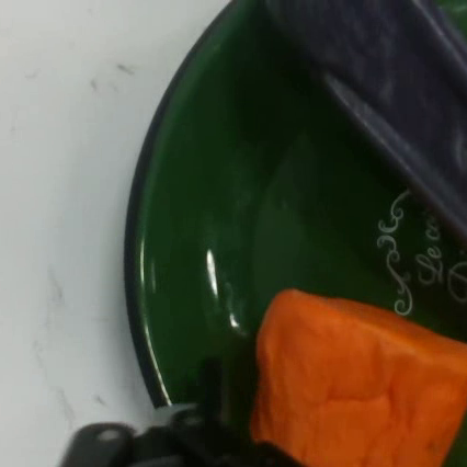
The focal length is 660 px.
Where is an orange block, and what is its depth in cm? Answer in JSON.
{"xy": [360, 388], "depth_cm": 17.4}
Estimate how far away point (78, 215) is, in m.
0.252
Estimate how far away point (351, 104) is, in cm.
19.5
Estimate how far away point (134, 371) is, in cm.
24.1
